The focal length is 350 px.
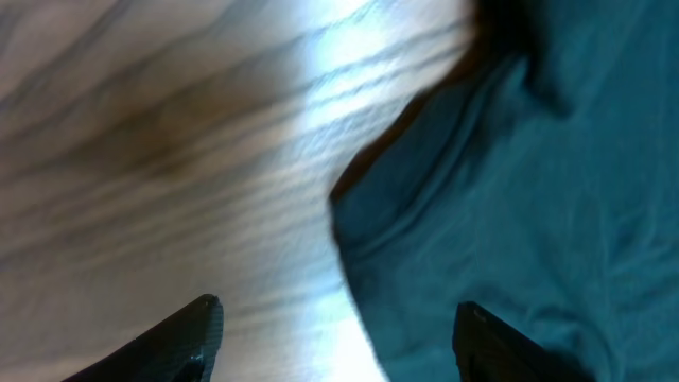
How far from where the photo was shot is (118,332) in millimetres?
142

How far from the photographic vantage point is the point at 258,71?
0.122 meters

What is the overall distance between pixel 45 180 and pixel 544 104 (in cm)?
19.5

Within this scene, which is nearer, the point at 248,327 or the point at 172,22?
the point at 172,22

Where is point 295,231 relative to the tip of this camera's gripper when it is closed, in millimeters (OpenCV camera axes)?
(-18, -17, 49)

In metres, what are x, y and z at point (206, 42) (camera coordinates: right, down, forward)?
(-0.046, -0.050, 0.116)

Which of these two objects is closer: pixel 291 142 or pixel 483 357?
pixel 483 357

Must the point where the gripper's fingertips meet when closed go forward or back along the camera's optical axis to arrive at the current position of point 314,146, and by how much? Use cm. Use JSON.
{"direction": "forward", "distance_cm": 3.9}

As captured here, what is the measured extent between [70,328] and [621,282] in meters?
0.271

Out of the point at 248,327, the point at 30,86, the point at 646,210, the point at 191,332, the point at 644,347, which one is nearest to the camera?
the point at 191,332

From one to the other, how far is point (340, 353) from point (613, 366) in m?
0.178

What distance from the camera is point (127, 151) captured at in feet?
0.398

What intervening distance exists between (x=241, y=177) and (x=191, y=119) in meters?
0.027

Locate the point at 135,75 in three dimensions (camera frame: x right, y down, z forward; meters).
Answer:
(-0.069, -0.039, 0.115)

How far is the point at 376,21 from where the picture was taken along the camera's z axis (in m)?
0.125

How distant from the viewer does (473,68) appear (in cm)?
13.8

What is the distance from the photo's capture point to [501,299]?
177mm

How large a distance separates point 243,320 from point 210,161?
72 millimetres

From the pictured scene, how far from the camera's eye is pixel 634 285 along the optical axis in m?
0.194

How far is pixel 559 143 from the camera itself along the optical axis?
15.5 cm

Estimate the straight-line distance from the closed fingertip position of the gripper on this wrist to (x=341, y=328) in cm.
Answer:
7.5

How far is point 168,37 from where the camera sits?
11.4 cm

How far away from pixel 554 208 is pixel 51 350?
23.0 centimetres

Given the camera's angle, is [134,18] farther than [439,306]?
No

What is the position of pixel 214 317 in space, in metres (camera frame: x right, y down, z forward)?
(-0.033, 0.034, 0.091)

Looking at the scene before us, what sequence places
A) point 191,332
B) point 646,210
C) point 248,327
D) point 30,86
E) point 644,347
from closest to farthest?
point 191,332 → point 30,86 → point 248,327 → point 646,210 → point 644,347

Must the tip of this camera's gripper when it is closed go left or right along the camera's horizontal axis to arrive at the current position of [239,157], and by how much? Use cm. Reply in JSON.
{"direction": "left", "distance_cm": 3.7}
